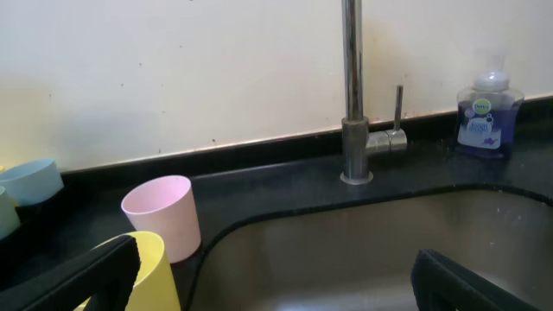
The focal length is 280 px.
Rotate the picture so its right edge becomes the top. Is the tap now above or below the light blue cup at [31, 181]?
=> above
To find the soap bottle at [488, 102] in the image after spotting the tap, should I look right or left?
=> right
Suppose the robot spins its wrist half a turn around the camera's viewing axis. Would the yellow cup at [154, 296] then appear right or left of the soap bottle at [488, 102]?
=> right
Suppose the light blue cup at [31, 181] was accidentally set down in the yellow cup at [154, 296]'s spot. To return it, should it go left or right in this view?
=> left
To slide the pink cup at [150, 202] toward the centre of the photo, which side of it should you push on, left or right?
=> left
If the yellow cup at [154, 296] and the soap bottle at [488, 102] swapped places, would the yellow cup at [154, 296] end up farther from the camera than it is now?
=> yes
